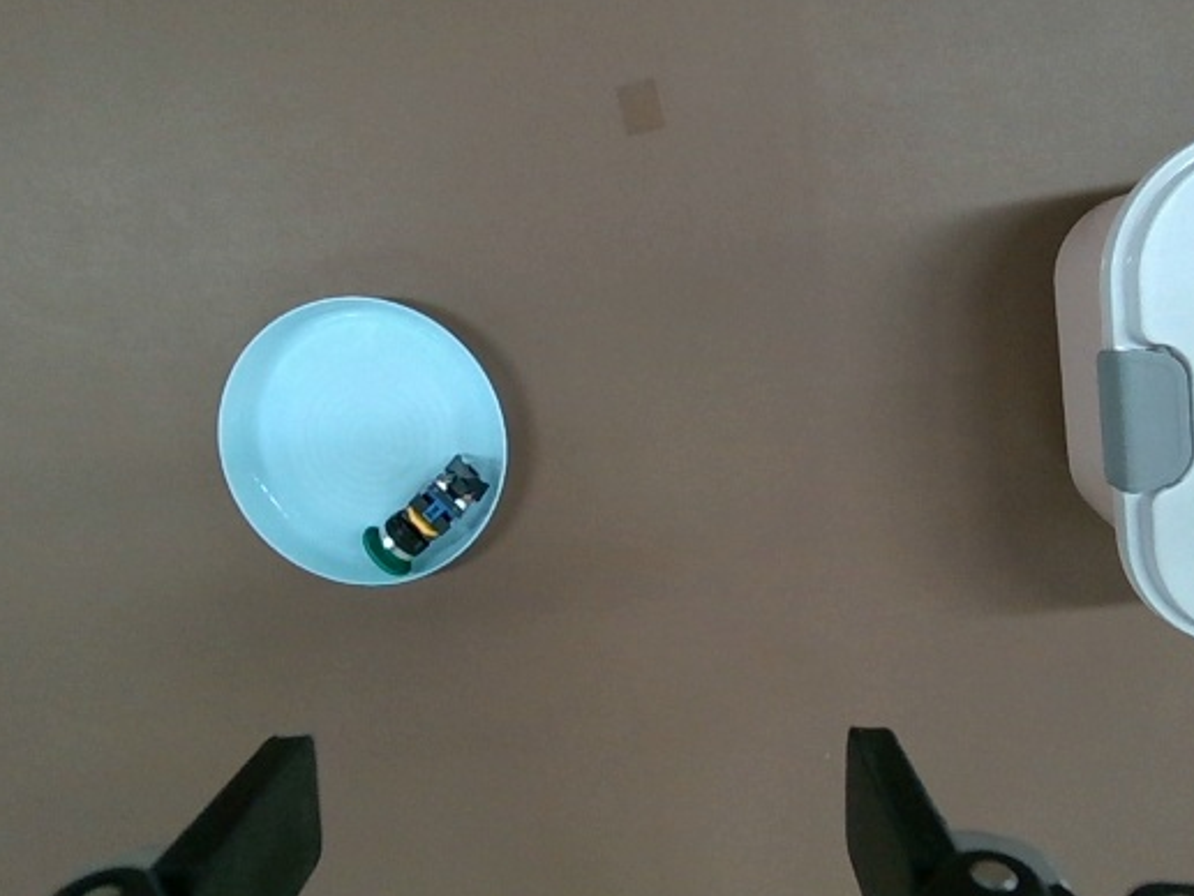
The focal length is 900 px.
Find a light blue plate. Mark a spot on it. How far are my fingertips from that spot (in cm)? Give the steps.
Where the fingertips would meet: at (588, 748), depth ≈ 16.4 cm
Light blue plate: at (352, 398), depth ≈ 57.2 cm
Ahead = object depth - fingertip depth = 57.2 - 16.4 = 40.8 cm
Right of the fingertips ≈ -17.7 cm
Down from the fingertips ≈ -7.0 cm
Total distance = √(ahead² + right² + down²) = √(40.8² + (-17.7)² + (-7.0)²) = 45.0 cm
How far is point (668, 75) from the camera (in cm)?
52.8
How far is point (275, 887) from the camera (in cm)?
13.3
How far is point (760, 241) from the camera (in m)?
0.54
